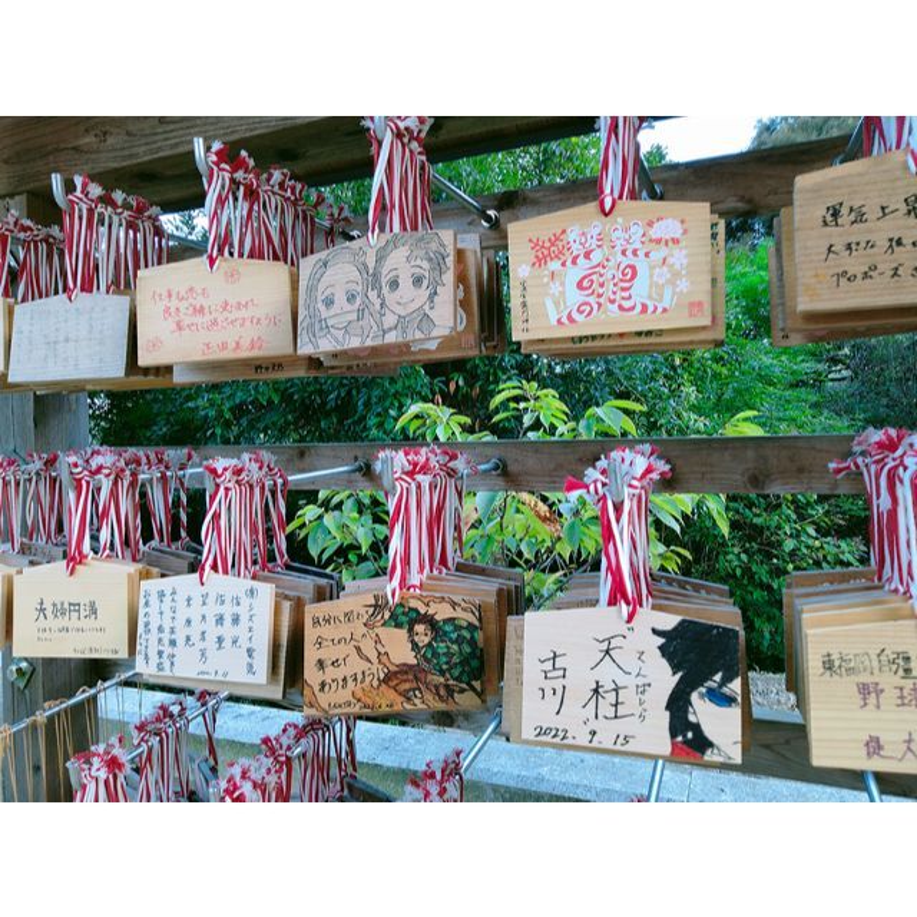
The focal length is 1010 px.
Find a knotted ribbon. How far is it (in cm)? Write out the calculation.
Location: (399, 174)
Edge pixels: (399, 115), (400, 231)
Size in the image = √((400 - 399)² + (231 - 115)²) = 116 px
Actual size ≈ 9.0 cm
Depth = focal length · actual size / size in the image = 1010 · 9.0 / 116 = 78.4 cm
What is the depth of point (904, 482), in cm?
66.5
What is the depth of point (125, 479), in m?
0.928
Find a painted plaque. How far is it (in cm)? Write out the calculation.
Location: (634, 684)
Edge pixels: (525, 666), (740, 701)
Size in the image = √((740 - 525)² + (701 - 666)²) = 218 px
Actual size ≈ 14.7 cm
Depth = focal length · actual size / size in the image = 1010 · 14.7 / 218 = 68.1 cm
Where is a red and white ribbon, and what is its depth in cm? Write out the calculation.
Location: (623, 523)
Edge pixels: (622, 446), (626, 621)
Size in the image = √((626 - 622)² + (621 - 446)²) = 175 px
Actual size ≈ 12.2 cm
Depth = focal length · actual size / size in the image = 1010 · 12.2 / 175 = 70.4 cm
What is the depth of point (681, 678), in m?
0.675
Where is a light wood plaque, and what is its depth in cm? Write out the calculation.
Location: (611, 270)
Edge pixels: (510, 284), (709, 257)
Size in the image = √((709 - 510)² + (284 - 257)²) = 201 px
Actual size ≈ 13.7 cm
Depth = focal length · actual size / size in the image = 1010 · 13.7 / 201 = 68.8 cm
